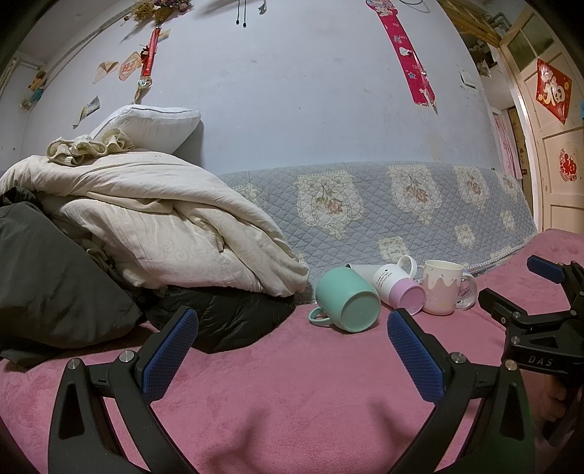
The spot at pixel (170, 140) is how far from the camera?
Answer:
54.0 cm
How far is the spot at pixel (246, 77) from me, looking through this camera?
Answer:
66.8 cm
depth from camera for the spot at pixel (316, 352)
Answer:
28.1 cm
